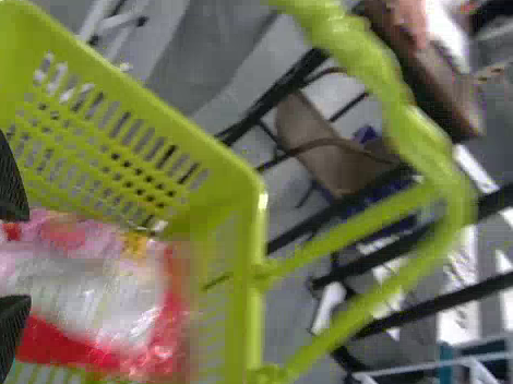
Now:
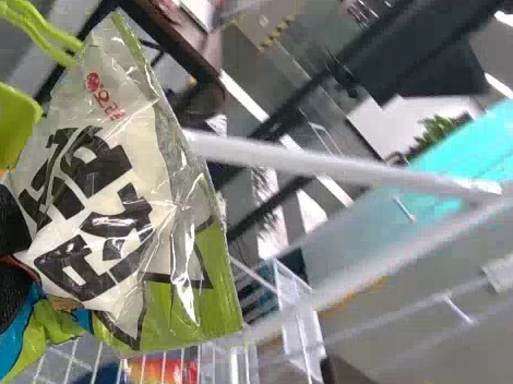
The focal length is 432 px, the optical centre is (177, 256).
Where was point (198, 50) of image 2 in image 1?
[453, 101]
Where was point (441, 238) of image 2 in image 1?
out of view
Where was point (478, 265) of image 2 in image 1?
out of view
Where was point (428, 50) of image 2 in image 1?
out of view
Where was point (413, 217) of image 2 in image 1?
out of view
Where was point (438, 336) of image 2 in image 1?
out of view
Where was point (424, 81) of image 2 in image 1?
out of view
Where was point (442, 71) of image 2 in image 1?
out of view
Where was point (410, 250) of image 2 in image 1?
out of view
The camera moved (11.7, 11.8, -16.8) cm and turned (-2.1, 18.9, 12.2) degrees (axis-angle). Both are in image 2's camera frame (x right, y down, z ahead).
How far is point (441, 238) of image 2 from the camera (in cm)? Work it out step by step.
Match in image 1: out of view, so can't triangulate
Depth: about 38.5 cm
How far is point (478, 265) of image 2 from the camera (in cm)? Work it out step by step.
Match in image 1: out of view, so can't triangulate
Depth: about 153.3 cm
